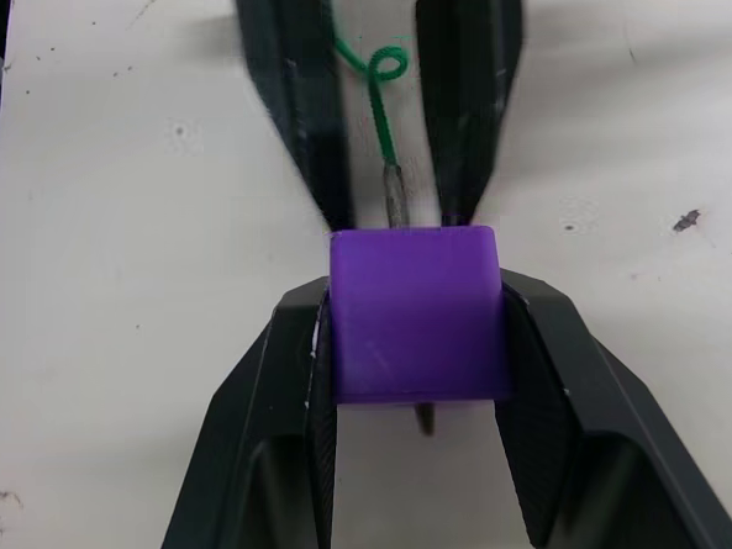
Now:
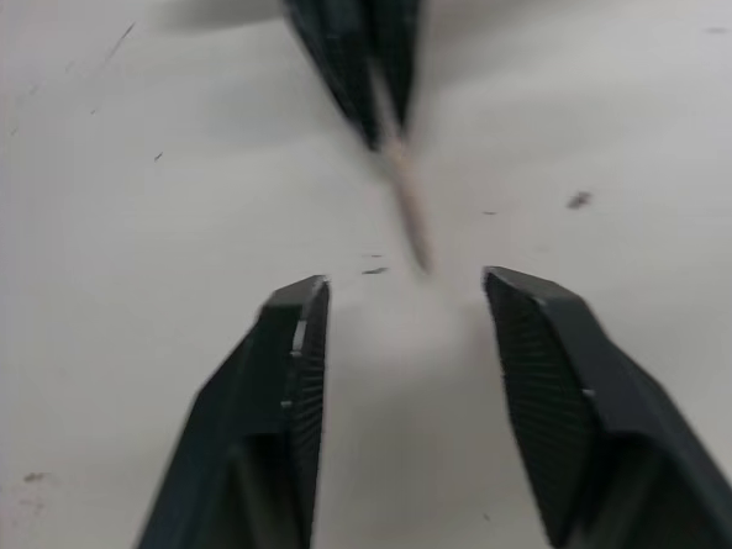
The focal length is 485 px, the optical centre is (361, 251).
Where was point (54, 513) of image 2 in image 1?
[17, 541]
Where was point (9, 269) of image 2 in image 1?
[4, 247]
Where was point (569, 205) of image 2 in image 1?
[675, 226]
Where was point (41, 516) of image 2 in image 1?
[1, 542]
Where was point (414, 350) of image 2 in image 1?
hidden
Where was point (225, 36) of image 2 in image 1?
hidden
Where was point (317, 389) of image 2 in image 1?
on the gripper
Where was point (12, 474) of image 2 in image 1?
out of view
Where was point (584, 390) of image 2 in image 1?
on the gripper
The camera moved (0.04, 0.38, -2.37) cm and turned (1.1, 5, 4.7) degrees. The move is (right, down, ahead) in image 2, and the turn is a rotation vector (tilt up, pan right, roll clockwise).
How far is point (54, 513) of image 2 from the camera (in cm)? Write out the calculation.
In image 1: (17, 541)
Lens distortion: small
Corrected for the turn = (17, 541) rotated by (-1.1, -5, -4.7) degrees = (-28, 606)
Shift in y = 606 - 513 = 93 px
Pixels from centre = 606 - 251 = 355 px
Depth = (focal length * move down - pixels from centre * move ahead) / shift = (485 * 0.38 - 355 * (-2.37)) / 93 = (184.3 - (-841.35)) / 93 = 1025.65 / 93 = 11.0 cm
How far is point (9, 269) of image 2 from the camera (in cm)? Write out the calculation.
In image 1: (4, 247)
Lens distortion: small
Corrected for the turn = (4, 247) rotated by (-1.1, -5, -4.7) degrees = (-65, 290)
Shift in x = -65 - 9 = -74 px
Pixels from centre = -65 - 361 = -426 px
Depth = (focal length * move right - pixels from centre * move ahead) / shift = (485 * 0.04 - (-426) * (-2.37)) / (-74) = (19.4 - 1009.62) / (-74) = -990.22 / (-74) = 13.4 cm
